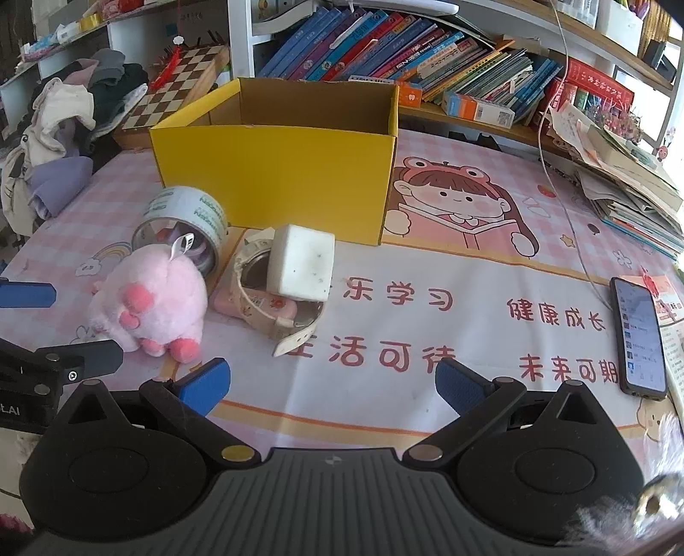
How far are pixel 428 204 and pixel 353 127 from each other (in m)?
0.162

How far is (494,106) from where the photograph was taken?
0.499 meters

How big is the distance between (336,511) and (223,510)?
17 mm

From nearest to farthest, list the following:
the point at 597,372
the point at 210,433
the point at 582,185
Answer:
1. the point at 210,433
2. the point at 597,372
3. the point at 582,185

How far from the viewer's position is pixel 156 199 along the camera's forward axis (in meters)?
0.234

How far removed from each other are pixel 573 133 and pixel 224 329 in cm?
63.5

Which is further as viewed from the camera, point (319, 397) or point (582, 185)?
point (582, 185)

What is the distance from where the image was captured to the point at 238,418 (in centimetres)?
20.1

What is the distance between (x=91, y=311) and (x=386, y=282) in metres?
0.254

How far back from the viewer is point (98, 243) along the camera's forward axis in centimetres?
31.6

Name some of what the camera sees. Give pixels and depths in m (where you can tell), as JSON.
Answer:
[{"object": "coiled cream belt", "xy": [272, 321], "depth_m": 0.220}, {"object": "white block", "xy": [302, 263], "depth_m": 0.230}, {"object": "phone", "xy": [641, 338]}, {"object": "yellow cardboard box", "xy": [274, 171], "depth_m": 0.271}, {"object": "pink plush pig", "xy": [150, 304], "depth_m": 0.181}]

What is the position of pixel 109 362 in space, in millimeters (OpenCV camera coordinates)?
(-116, 41, 134)

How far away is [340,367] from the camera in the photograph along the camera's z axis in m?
0.230

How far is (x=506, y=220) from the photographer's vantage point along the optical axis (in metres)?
0.365

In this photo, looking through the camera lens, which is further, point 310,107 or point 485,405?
point 310,107

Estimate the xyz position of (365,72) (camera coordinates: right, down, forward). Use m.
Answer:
(0.072, -0.436, 0.550)

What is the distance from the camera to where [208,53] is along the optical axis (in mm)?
510

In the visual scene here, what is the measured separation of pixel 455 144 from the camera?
0.516 meters
